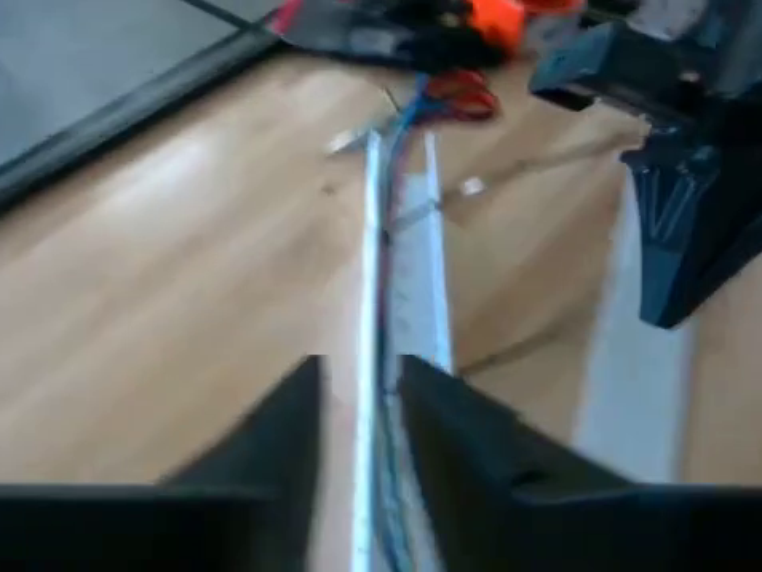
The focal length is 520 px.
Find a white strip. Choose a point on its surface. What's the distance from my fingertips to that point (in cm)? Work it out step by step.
Where the fingertips would meet: pixel (358, 379), depth ~ 11.0 cm
White strip: pixel (642, 355), depth ~ 35.2 cm
Ahead = object depth - fingertip depth = 35.2 - 11.0 = 24.2 cm
Right of the fingertips ~ 21.8 cm
Down from the fingertips ~ 2.7 cm
Straight-line distance = sqrt(ahead**2 + right**2 + down**2) = sqrt(24.2**2 + 21.8**2 + 2.7**2) = 32.7 cm
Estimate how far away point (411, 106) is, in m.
0.525
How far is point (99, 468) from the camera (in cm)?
33.8
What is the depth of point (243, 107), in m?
0.556
